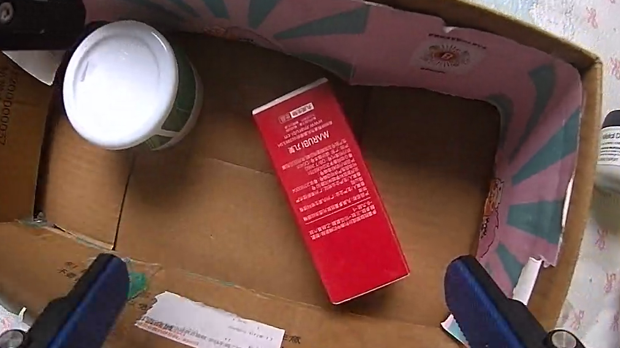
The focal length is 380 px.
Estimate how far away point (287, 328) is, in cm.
17.4
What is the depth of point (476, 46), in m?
0.13
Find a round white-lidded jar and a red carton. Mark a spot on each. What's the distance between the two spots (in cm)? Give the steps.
Round white-lidded jar: pixel (130, 89), depth ≈ 17.9 cm
Red carton: pixel (342, 219), depth ≈ 17.3 cm
Difference in the image plane ≈ 12.3 cm
Depth difference = 17.9 − 17.3 = 0.6 cm
Total distance = √(difference in the image plane² + depth difference²) = √(12.3² + 0.6²) = 12.3 cm
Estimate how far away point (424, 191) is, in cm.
20.3
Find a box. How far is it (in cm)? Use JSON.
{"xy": [468, 177], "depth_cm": 19.9}
